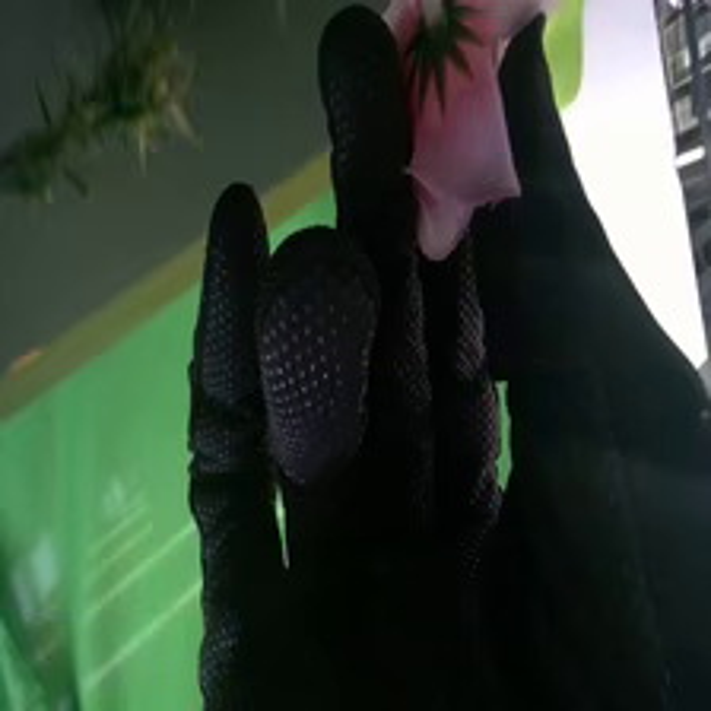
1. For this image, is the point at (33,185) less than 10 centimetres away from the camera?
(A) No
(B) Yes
B
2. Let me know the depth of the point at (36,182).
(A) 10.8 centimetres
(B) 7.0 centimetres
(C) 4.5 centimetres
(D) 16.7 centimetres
B
